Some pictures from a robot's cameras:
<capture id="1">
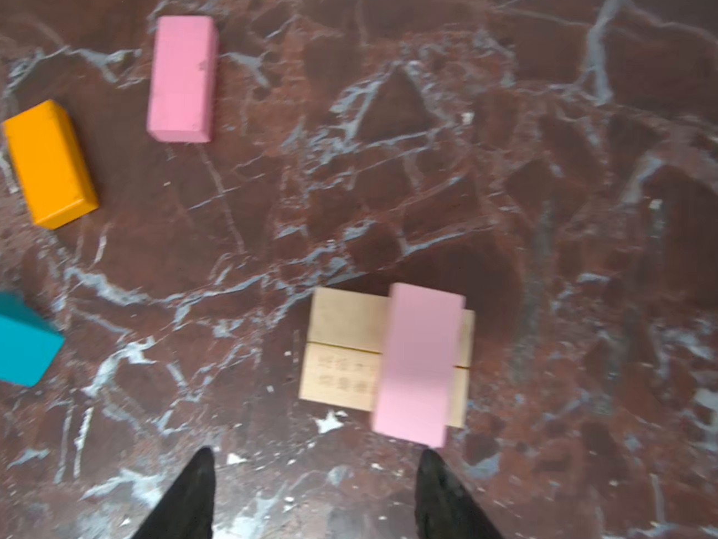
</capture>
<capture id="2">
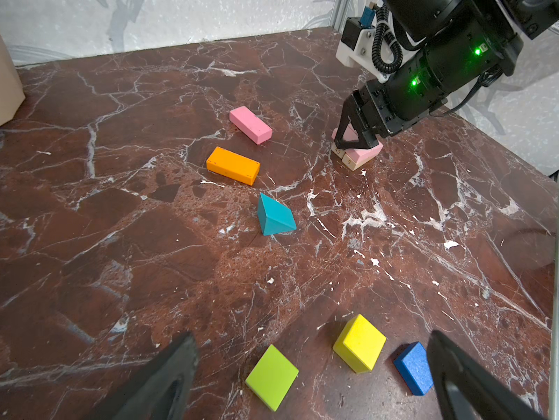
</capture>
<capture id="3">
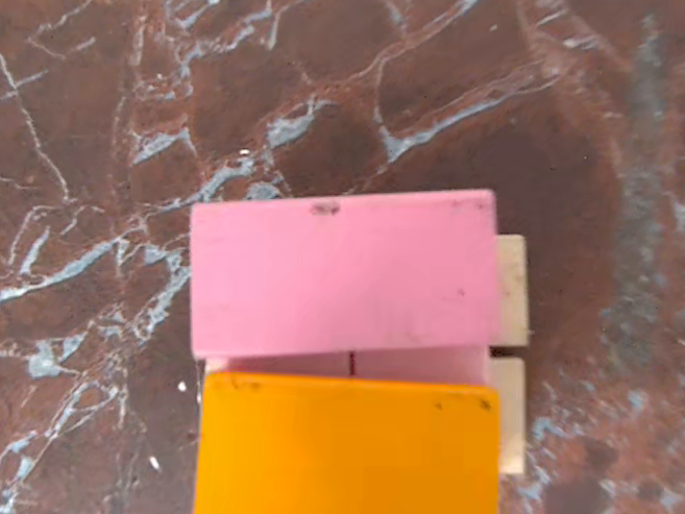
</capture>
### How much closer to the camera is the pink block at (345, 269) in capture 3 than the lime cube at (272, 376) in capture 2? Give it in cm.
4.5 centimetres

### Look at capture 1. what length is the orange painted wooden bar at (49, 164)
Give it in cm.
approx. 6.0 centimetres

